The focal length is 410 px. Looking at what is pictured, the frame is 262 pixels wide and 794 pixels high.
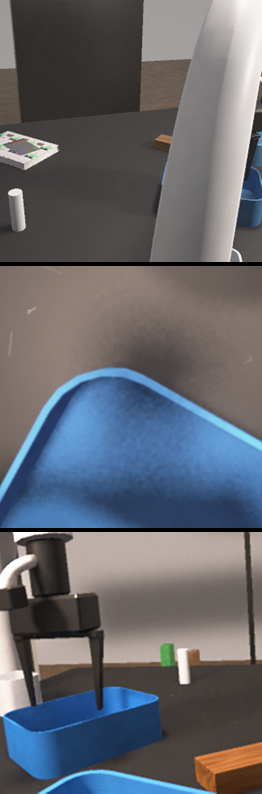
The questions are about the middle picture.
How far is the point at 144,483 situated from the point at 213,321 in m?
0.081

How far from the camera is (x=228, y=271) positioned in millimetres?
186

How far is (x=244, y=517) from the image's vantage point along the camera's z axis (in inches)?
7.57

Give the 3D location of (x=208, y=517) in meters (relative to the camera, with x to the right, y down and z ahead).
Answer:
(0.036, 0.057, 0.192)

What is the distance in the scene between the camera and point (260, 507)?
0.630 ft

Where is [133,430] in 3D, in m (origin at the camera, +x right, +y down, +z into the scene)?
(0.001, 0.015, 0.189)

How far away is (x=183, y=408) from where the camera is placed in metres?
0.188

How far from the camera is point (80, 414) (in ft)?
0.617

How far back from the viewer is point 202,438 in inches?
7.45

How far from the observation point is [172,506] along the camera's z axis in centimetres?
19.2

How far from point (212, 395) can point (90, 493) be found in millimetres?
73

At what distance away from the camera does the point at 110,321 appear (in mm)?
188

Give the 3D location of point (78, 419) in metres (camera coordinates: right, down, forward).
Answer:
(-0.024, 0.010, 0.188)

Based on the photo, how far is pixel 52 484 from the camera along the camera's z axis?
191mm
